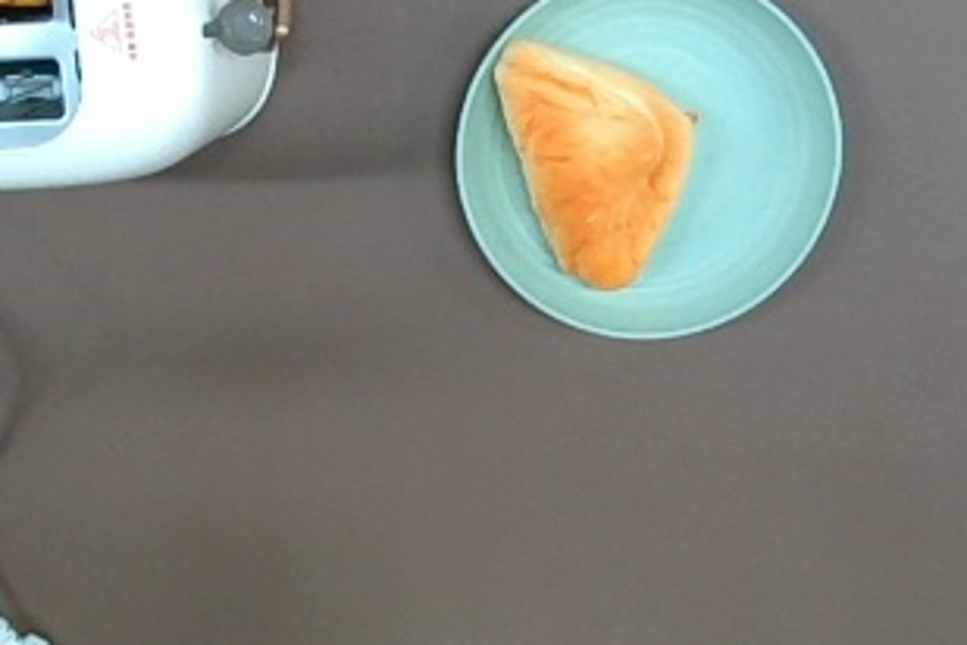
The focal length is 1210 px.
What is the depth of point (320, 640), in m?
0.748
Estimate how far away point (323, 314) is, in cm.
69.4
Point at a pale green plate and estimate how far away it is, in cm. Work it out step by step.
Location: (699, 36)
Edge pixels: (458, 151), (840, 151)
Size in the image = 840 − 458 = 382 px
True size ≈ 19.9 cm
Distance = focal length × true size / size in the image = 1210 × 19.9 / 382 = 63.0 cm
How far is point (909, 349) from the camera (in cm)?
66.6
